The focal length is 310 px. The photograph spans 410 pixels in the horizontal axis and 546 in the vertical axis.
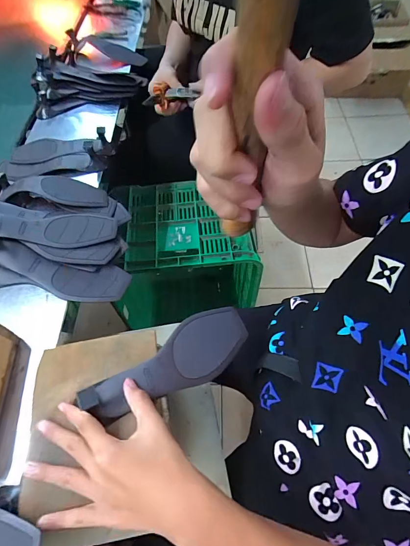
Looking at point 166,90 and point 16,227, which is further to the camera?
point 166,90

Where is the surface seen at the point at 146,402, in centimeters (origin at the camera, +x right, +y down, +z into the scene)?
(-6.4, 14.0, 34.5)

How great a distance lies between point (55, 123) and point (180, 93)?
1.047 feet

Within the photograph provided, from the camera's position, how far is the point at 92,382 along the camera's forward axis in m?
0.378

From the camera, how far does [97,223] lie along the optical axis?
0.532m

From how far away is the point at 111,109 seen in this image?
745 millimetres

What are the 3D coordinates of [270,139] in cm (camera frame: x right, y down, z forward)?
(3.1, -6.4, 14.7)

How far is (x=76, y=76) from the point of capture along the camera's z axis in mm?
735

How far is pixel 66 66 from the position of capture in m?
0.763

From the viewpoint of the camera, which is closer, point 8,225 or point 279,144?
point 279,144

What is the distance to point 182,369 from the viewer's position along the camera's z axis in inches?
15.34

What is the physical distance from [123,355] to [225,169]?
304 millimetres

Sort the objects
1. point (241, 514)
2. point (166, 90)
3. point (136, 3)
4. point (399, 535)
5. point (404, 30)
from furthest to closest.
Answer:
point (404, 30) > point (136, 3) > point (166, 90) > point (399, 535) > point (241, 514)

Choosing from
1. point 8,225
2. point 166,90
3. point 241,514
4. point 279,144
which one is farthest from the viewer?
point 166,90

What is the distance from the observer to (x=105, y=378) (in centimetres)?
38.1

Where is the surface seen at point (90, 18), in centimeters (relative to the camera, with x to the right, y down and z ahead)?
(-39.7, -88.4, 102.4)

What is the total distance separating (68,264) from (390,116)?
2322 millimetres

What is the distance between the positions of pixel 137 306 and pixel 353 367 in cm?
97.5

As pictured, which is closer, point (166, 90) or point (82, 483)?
point (82, 483)

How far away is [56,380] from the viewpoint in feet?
1.228

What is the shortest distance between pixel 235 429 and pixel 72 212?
3.097 ft

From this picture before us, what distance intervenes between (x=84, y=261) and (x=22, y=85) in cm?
56.2

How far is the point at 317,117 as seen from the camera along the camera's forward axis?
0.166 metres
